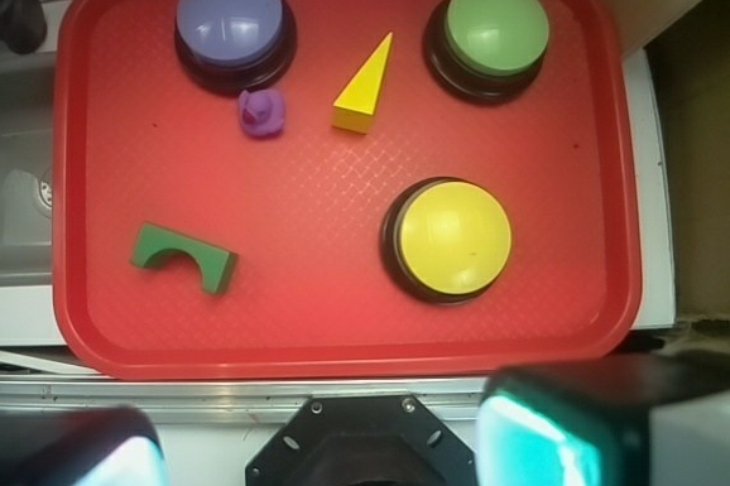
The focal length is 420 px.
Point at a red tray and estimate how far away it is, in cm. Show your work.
Location: (321, 316)
Endpoints: (53, 177), (633, 177)
Span in the image = 633 - 53 = 580 px
Real span ≈ 40.5 cm
Distance from the camera = focal length · real span / span in the image = 420 · 40.5 / 580 = 29.3 cm
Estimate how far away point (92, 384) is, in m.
0.278
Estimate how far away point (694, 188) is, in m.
0.281
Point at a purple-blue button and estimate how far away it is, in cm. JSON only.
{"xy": [233, 27], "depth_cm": 25.9}
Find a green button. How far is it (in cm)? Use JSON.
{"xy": [493, 32], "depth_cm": 26.0}
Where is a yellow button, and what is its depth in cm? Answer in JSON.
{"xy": [450, 239], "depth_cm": 25.8}
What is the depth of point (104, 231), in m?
0.289
